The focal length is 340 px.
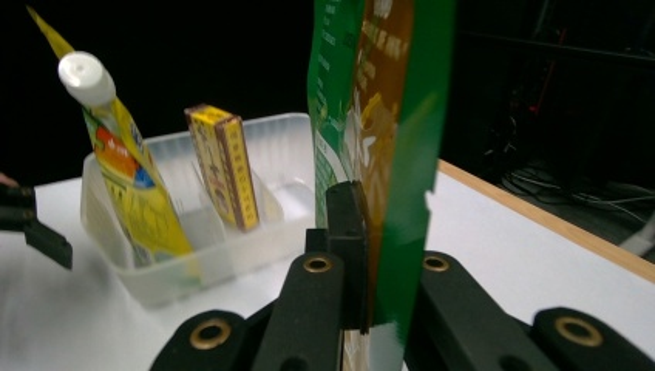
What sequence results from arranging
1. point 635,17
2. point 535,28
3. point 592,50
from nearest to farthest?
point 592,50
point 635,17
point 535,28

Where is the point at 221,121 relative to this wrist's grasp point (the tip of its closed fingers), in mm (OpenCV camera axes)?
(-101, -63, 182)

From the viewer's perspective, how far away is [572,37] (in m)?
1.628

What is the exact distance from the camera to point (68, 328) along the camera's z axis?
262 mm

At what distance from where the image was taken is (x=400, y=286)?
0.064m

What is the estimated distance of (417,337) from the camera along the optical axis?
70mm

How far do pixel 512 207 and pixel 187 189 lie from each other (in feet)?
1.312

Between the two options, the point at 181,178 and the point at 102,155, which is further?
the point at 181,178

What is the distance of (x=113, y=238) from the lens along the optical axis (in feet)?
0.946

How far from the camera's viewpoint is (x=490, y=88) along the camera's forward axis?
1.418 metres

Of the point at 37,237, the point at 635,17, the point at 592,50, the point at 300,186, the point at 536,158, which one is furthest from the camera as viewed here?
the point at 536,158

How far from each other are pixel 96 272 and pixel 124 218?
8.1cm

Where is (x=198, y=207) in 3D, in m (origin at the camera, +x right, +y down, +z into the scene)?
(-0.150, 0.026, 0.393)

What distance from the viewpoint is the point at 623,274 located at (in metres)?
0.317

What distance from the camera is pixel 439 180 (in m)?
0.462

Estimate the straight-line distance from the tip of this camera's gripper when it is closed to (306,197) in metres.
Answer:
0.310

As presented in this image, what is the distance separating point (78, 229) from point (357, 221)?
395 millimetres

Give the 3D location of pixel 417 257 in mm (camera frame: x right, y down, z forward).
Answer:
(16, 13, 59)

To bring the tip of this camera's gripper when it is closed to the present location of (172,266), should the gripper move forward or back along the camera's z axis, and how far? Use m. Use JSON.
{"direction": "forward", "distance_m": 0.142}

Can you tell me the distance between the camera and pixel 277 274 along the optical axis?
312 millimetres

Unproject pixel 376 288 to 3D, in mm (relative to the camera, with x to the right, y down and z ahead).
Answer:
(10, 22, 71)

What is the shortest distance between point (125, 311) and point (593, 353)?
0.315 metres

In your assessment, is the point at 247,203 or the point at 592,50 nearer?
the point at 247,203

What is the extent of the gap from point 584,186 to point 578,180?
24.2 cm

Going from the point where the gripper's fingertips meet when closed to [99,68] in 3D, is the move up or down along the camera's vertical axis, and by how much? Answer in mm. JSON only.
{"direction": "up", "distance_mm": 66}

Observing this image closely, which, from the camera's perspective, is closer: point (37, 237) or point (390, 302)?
point (390, 302)

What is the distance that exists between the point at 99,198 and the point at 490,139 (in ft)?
5.331
